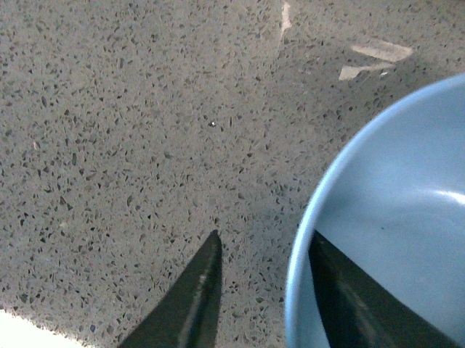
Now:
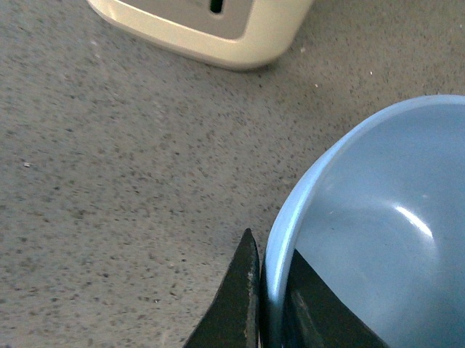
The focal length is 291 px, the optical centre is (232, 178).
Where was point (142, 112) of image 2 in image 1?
[346, 57]
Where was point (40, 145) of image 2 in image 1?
[225, 99]
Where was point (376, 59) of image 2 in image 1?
out of view
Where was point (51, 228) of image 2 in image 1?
[251, 207]
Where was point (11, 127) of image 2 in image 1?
[190, 75]
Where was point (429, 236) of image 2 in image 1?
out of view
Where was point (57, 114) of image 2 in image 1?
[241, 58]
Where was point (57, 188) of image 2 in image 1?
[252, 155]
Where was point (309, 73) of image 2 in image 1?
out of view
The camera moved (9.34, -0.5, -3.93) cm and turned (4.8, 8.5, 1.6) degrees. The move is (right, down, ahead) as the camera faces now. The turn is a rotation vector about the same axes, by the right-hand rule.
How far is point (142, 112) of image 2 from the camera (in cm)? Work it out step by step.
In image 1: (346, 57)
Lens distortion: small
Corrected for the turn = (346, 57) rotated by (-4.8, -8.5, -1.6) degrees = (293, 87)
Disparity in x = 293 - 142 = 151 px
Pixels from centre = 293 - 232 = 61 px
Depth = (focal length × move right - pixels from centre × move ahead) / disparity = (291 × 9.34 - 61 × (-3.93)) / 151 = (2717.94 - (-239.73)) / 151 = 2957.67 / 151 = 19.6 cm
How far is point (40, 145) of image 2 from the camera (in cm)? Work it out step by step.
In image 1: (225, 99)
Lens distortion: small
Corrected for the turn = (225, 99) rotated by (-4.8, -8.5, -1.6) degrees = (180, 125)
Disparity in x = 180 - 40 = 140 px
Pixels from centre = 180 - 232 = -52 px
Depth = (focal length × move right - pixels from centre × move ahead) / disparity = (291 × 9.34 - (-52) × (-3.93)) / 140 = (2717.94 - 204.36) / 140 = 2513.58 / 140 = 18.0 cm
